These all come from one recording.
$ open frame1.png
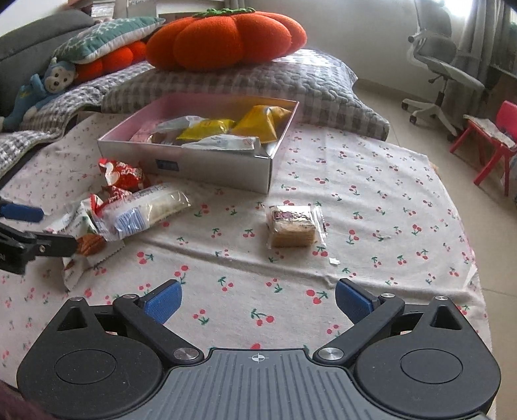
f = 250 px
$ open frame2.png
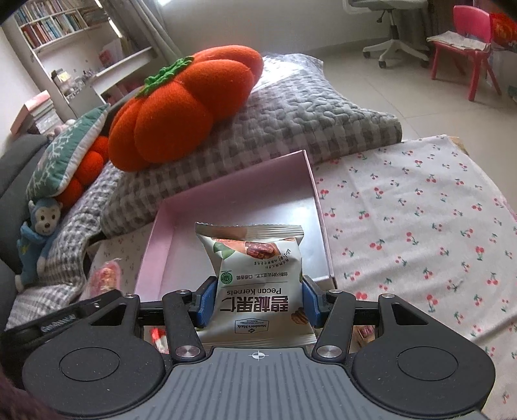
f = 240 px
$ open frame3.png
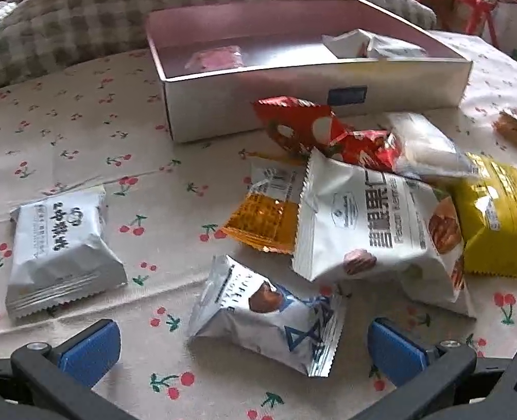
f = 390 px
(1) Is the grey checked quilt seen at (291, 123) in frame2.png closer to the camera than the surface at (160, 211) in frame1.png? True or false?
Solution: false
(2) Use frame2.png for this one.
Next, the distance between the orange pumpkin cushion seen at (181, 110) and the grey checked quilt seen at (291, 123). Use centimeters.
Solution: 17.3
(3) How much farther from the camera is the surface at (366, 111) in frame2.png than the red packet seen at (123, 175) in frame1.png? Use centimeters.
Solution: 8.5
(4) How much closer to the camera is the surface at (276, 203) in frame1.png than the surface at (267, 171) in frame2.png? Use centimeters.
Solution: 8.8
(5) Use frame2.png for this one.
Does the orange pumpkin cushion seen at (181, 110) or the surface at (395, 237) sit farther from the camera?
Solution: orange pumpkin cushion seen at (181, 110)
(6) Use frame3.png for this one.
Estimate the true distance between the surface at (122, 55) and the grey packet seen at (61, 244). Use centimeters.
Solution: 27.2
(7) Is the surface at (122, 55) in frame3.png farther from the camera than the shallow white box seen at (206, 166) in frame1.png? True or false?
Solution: true
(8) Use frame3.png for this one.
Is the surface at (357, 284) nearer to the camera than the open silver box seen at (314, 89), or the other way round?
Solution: surface at (357, 284)
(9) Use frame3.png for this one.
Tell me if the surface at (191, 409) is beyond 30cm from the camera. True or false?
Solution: false
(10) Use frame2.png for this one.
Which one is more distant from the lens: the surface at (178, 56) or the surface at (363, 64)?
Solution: surface at (178, 56)
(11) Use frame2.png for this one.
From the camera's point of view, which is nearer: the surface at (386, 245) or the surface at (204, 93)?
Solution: surface at (386, 245)
